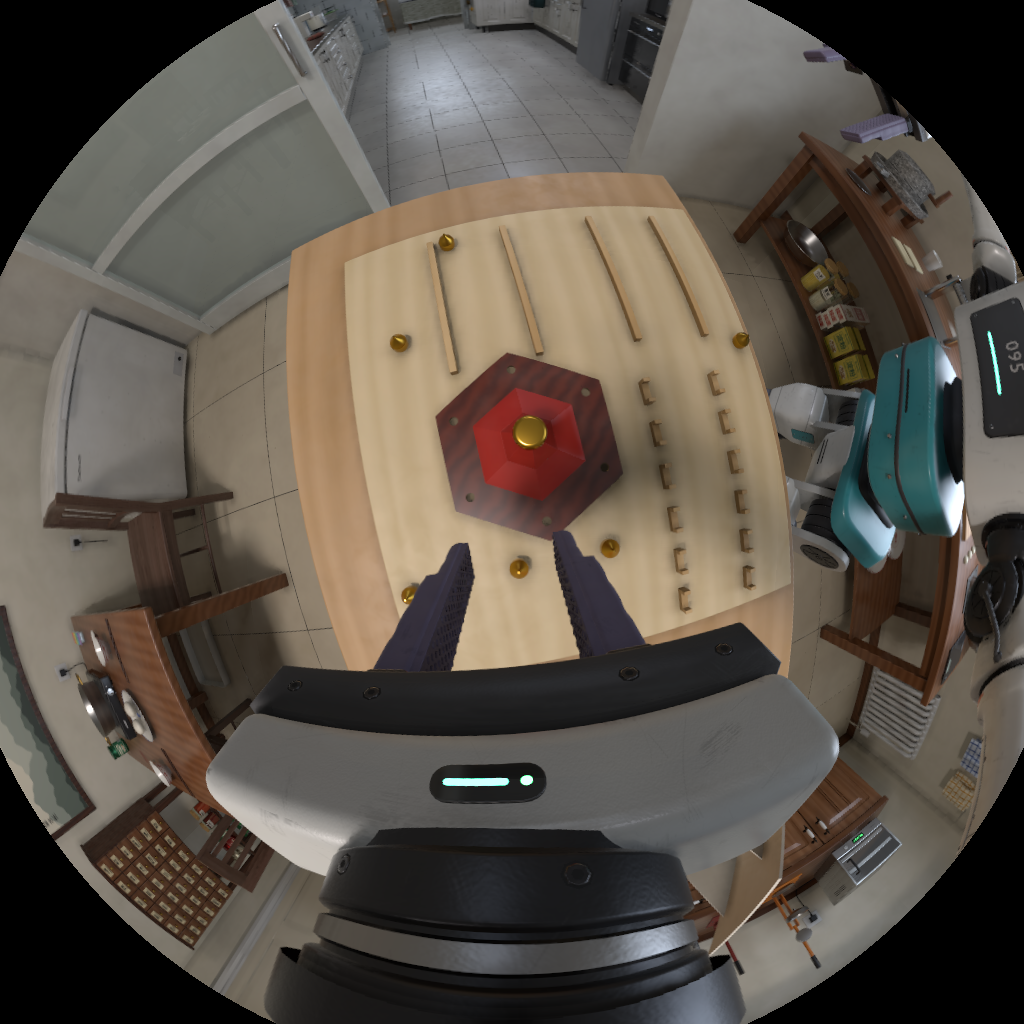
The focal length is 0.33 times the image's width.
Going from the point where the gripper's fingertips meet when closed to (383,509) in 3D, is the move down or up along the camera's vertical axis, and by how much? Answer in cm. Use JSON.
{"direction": "up", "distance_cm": 2.9}

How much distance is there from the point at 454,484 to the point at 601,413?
16.2cm

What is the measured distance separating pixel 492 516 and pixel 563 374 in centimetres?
15.9

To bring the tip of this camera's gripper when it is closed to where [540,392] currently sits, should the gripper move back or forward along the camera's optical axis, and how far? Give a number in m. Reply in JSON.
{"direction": "forward", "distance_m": 0.114}

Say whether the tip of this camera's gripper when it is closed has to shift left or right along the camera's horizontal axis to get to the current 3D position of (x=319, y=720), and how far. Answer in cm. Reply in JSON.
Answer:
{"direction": "left", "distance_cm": 4.3}

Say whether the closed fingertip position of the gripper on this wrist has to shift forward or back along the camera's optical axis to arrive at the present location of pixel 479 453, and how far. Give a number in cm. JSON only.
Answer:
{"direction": "forward", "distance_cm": 11.9}

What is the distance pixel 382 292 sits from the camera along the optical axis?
32.8cm

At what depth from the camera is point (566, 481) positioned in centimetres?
32.5

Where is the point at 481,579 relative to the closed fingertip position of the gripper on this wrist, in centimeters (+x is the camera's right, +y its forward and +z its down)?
(-3.2, 13.5, 4.2)

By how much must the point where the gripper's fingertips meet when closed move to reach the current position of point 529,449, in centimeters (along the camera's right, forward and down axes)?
(1.4, 6.1, -7.6)

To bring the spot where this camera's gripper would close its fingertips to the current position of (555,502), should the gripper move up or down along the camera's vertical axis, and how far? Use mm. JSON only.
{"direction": "up", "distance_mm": 36}

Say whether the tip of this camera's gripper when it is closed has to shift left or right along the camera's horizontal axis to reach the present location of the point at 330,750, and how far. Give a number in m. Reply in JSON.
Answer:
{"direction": "left", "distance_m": 0.036}

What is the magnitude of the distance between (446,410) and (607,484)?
0.577ft

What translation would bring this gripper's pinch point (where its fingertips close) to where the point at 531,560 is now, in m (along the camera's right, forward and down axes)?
(0.019, 0.132, 0.022)

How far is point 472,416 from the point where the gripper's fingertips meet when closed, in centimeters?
17.3

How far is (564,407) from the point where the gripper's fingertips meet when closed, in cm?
17.7

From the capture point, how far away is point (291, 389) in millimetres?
349

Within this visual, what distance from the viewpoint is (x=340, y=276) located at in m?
0.338

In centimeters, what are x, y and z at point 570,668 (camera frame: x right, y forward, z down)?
(1.3, 7.0, 3.5)

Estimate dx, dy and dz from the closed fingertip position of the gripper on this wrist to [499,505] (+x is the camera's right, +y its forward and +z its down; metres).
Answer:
(-0.013, 0.122, -0.033)
